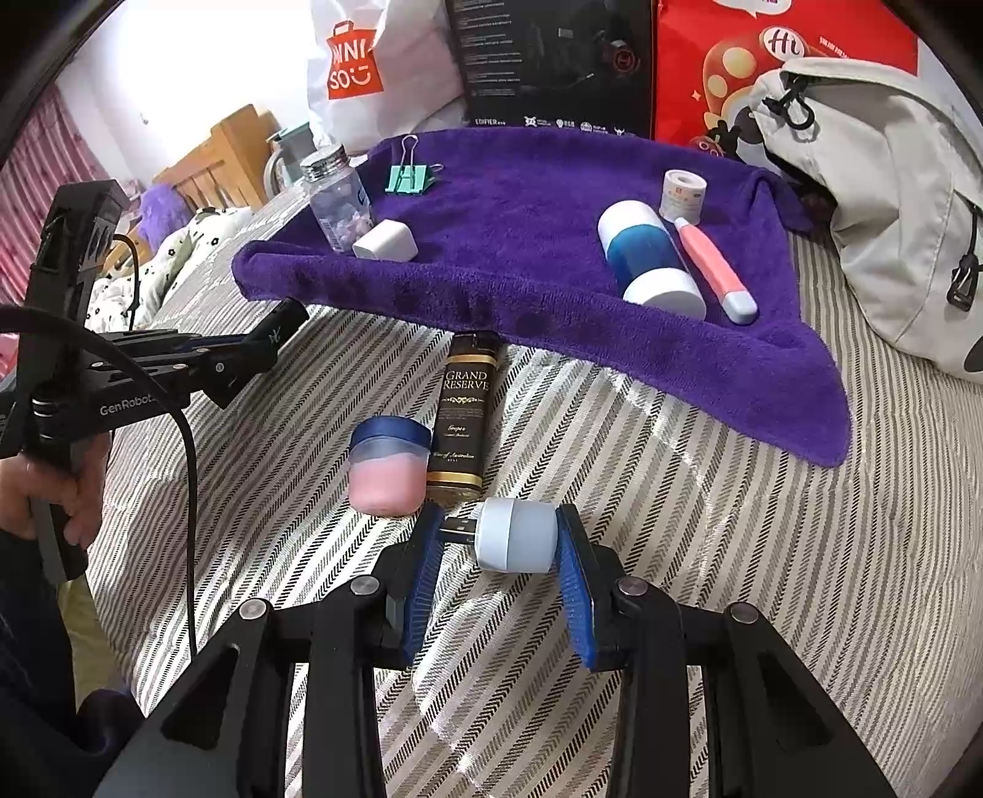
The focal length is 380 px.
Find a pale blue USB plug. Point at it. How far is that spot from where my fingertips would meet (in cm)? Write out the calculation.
Where the fingertips would meet: pixel (502, 521), depth ~ 12.9 cm
Pale blue USB plug: pixel (513, 536), depth ~ 10.5 cm
Forward = object depth - fingertip depth = 10.5 - 12.9 = -2.4 cm
Right of the fingertips ~ 0.3 cm
Down from the fingertips ~ -0.2 cm
Distance = sqrt(forward**2 + right**2 + down**2) = sqrt((-2.4)**2 + 0.3**2 + (-0.2)**2) = 2.4 cm
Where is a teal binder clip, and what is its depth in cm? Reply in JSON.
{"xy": [409, 178], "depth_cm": 26.7}
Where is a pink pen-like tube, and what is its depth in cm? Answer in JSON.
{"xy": [713, 274], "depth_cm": 16.7}
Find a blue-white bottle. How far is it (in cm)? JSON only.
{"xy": [649, 261], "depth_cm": 14.6}
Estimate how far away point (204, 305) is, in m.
0.27
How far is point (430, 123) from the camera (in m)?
0.34
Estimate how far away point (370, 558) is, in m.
0.14
